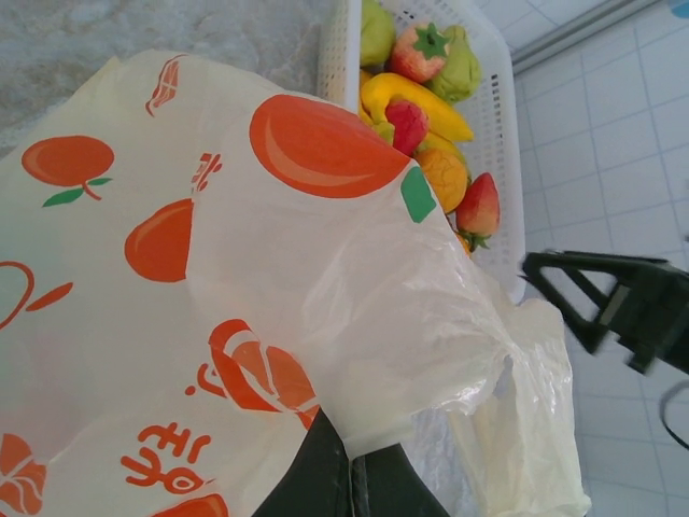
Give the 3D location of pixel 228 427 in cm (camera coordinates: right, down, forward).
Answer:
(-5.0, 7.3, 18.5)

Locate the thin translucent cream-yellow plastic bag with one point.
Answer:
(215, 269)

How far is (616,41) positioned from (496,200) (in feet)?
1.362

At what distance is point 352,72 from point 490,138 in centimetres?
25.0

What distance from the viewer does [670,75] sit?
0.597 meters

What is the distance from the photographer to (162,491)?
185mm

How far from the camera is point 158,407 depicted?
7.62 inches

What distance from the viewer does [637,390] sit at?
24.87 inches

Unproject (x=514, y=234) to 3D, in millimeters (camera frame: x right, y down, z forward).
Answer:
(193, -30, 475)

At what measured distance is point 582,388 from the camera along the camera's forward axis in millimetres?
689

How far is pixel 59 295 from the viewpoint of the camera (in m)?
0.210

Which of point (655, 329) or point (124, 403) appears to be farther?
point (655, 329)

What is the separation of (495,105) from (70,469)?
542mm

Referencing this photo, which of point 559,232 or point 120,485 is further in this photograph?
point 559,232

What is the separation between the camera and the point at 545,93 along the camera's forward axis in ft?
2.389

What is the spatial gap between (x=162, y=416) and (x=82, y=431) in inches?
1.58

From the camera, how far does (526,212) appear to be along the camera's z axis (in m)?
0.758

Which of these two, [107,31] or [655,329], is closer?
[655,329]
